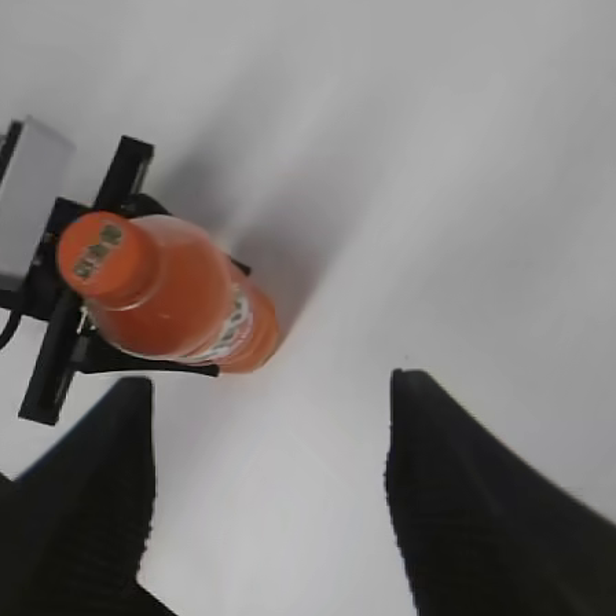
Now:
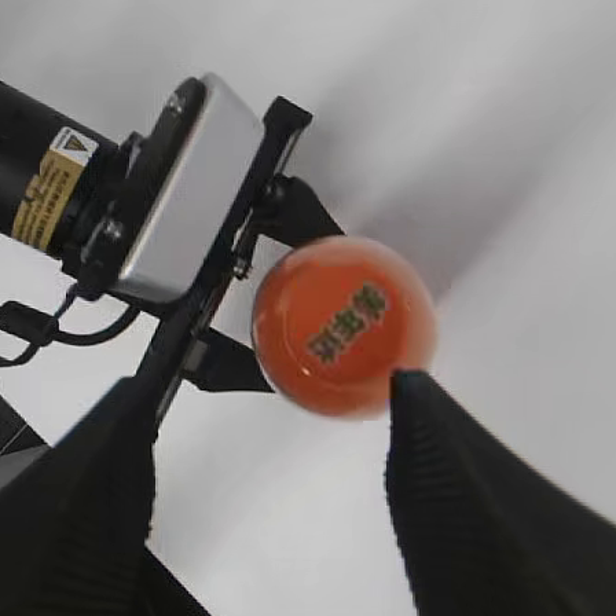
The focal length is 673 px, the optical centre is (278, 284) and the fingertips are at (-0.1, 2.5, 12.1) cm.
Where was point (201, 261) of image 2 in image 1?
[35, 250]
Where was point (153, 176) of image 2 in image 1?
out of view
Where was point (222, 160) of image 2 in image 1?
[40, 174]
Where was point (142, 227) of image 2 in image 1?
out of view
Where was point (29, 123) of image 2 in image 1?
out of view
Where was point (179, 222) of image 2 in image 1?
[9, 221]
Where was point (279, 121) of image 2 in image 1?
[127, 153]
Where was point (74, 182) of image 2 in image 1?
out of view
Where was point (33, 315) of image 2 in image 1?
out of view
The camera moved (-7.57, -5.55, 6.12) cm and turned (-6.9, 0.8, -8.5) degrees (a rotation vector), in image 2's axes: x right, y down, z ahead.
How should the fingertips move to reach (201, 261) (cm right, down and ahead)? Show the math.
Match in image 1: (35, 250)
Lens distortion: small
With the camera's turn undone = (35, 250) rotated by (6.9, -0.8, 8.5) degrees = (34, 130)
Shift in x = 34 - 201 = -167 px
Pixels from centre = 34 - 278 = -244 px
Depth = (focal length · move right - pixels from centre · move ahead) / shift = (673 · (-7.57) - (-244) · 6.12) / (-167) = (-5094.61 - (-1493.28)) / (-167) = -3601.33 / (-167) = 21.6 cm
Right of the camera = (x - centre x) · depth / focal length = (201 - 278) · 21.6 / 673 = -2.5 cm
Down from the camera = (y - centre y) · depth / focal length = (261 - 284) · 21.6 / 673 = -0.7 cm
Offset = (right, down, depth) - fingertips = (-2.5, -0.7, 21.6) - (-0.1, 2.5, 12.1) = (-2.4, -3.2, 9.5) cm
Between the fingers? no
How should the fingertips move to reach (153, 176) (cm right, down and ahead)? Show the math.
Match in image 1: out of view, so can't triangulate
Depth ≈ 20.9 cm
Right of the camera = (x - centre x) · depth / focal length = (153 - 278) · 20.9 / 673 = -3.9 cm
Down from the camera = (y - centre y) · depth / focal length = (176 - 284) · 20.9 / 673 = -3.4 cm
Offset = (right, down, depth) - fingertips = (-3.9, -3.4, 20.9) - (-0.1, 2.5, 12.1) = (-3.8, -5.9, 8.8) cm
Between the fingers? no
